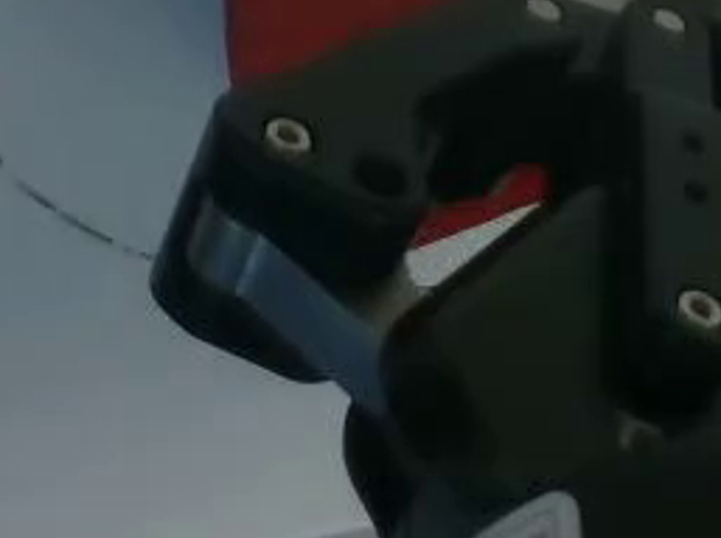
Which is at less depth: the spot at pixel [318, 480] or the spot at pixel [175, 158]?
A) the spot at pixel [175, 158] B) the spot at pixel [318, 480]
=> A
which one is more distant the spot at pixel [68, 110] or the spot at pixel [340, 502]
A) the spot at pixel [68, 110] B) the spot at pixel [340, 502]
=> B
Tell me the distance from the camera to the spot at pixel [21, 416].
A) 88.1 cm B) 40.8 cm
=> B
Let me check the distance from the spot at pixel [211, 382] to the spot at pixel [175, 158].
A) 8.2 cm B) 1.9 cm C) 3.9 cm
=> A
Figure out whether the spot at pixel [211, 382] or the spot at pixel [520, 23] is nearer the camera.
A) the spot at pixel [520, 23] B) the spot at pixel [211, 382]
=> A
Judging from the image, how far is the spot at pixel [340, 502] from the spot at pixel [318, 480] in centimetres?
=> 1.5 cm
